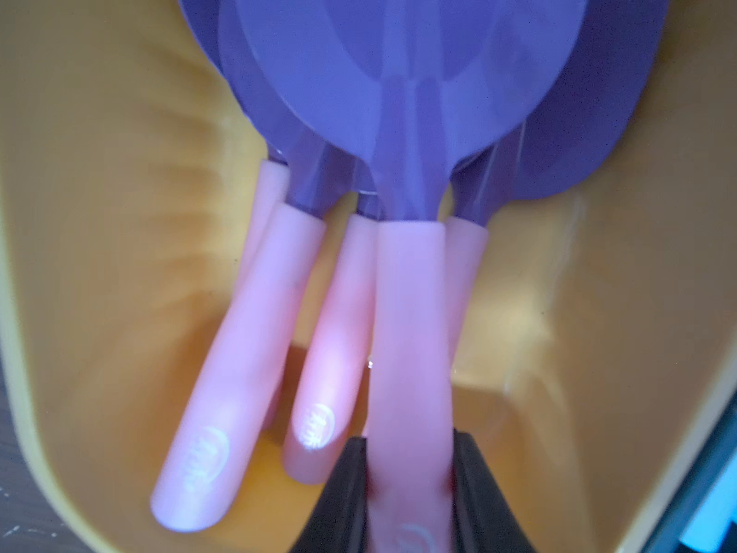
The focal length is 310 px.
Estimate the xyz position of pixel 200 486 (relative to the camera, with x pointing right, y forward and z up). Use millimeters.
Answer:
(-54, 106, -64)

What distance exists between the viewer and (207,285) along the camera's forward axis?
138 millimetres

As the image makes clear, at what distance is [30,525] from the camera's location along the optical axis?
0.642 feet

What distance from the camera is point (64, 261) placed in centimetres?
9.0

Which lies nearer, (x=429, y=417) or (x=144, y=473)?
(x=429, y=417)

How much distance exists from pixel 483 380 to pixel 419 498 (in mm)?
80

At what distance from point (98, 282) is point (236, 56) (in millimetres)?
75

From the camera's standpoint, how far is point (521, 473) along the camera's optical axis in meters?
0.120

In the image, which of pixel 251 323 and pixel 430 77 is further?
pixel 251 323

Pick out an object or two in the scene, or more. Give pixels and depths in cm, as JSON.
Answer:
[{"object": "purple shovel", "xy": [408, 311], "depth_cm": 7.6}, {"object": "yellow box", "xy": [85, 240], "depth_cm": 9.4}]

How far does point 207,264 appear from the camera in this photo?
0.445 ft

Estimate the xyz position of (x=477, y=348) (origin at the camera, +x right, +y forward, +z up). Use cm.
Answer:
(5.0, 13.6, -3.0)

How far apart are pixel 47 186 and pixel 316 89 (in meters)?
0.069

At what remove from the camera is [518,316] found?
0.130 metres

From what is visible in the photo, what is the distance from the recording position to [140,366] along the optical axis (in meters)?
0.117

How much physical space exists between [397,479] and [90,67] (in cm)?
12.0

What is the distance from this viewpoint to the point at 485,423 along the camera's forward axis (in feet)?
0.466
